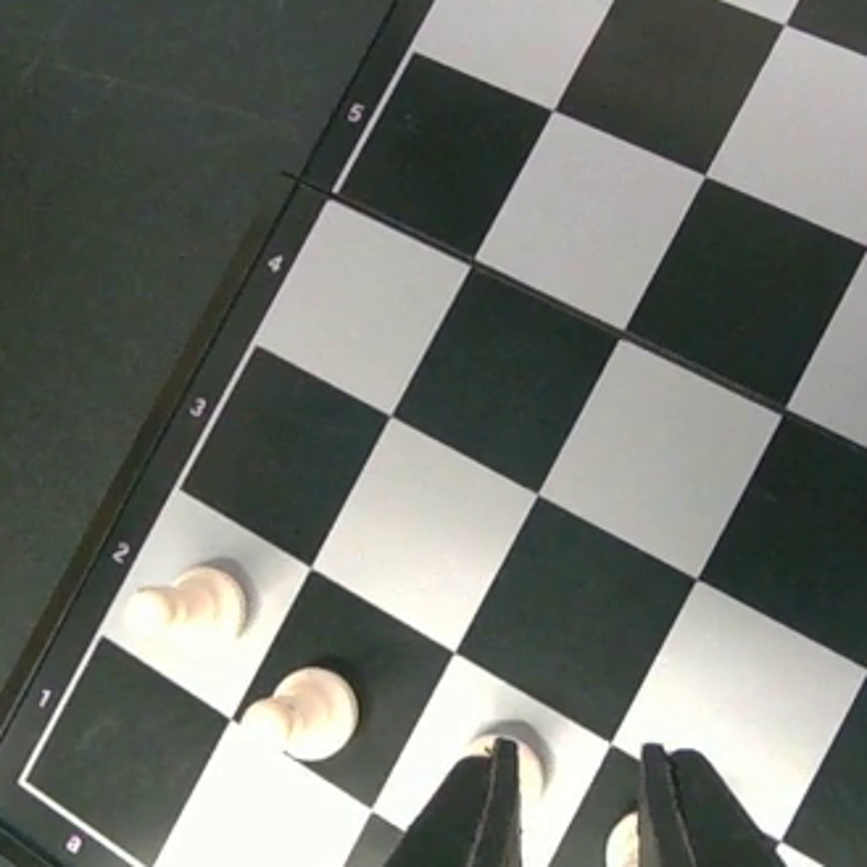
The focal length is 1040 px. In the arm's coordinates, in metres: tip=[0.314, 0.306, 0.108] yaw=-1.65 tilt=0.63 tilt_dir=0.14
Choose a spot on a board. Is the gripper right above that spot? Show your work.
Board: at (807, 338)
Going straight down, the gripper lands at: (650, 718)
Error right in the image ≈ 0.029 m
Error up in the image ≈ 0.064 m
Image right, in the arm's axes = (cos(yaw), sin(yaw)) = (cos(-1.65), sin(-1.65)) = (-0.079, -0.997)
Image up, in the arm's axes = (-sin(yaw), cos(yaw)) = (0.997, -0.079)
Move = error right × image right + error up × image up = 0.029 × (-0.079, -0.997) + 0.064 × (0.997, -0.079) = (0.062, -0.034) m
Target = tip + move = (0.314, 0.306) + (0.062, -0.034) = (0.376, 0.272) m
Length of the move = √(0.062² + (-0.034)²) = 0.071 m
Lined up (within 0.02 m)? 0.071 ≥ 0.02, so no
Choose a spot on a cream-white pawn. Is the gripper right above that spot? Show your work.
Cream-white pawn: at (309, 715)
Going straight down, the gripper lands at: (650, 718)
Error right in the image ≈ -0.056 m
Error up in the image ≈ 0.001 m
Image right, in the arm's axes = (cos(yaw), sin(yaw)) = (cos(-1.65), sin(-1.65)) = (-0.079, -0.997)
Image up, in the arm's axes = (-sin(yaw), cos(yaw)) = (0.997, -0.079)
Move = error right × image right + error up × image up = -0.056 × (-0.079, -0.997) + 0.001 × (0.997, -0.079) = (0.005, 0.056) m
Target = tip + move = (0.314, 0.306) + (0.005, 0.056) = (0.319, 0.362) m
Length of the move = √(0.005² + 0.056²) = 0.056 m
Lined up (within 0.02 m)? 0.056 ≥ 0.02, so no
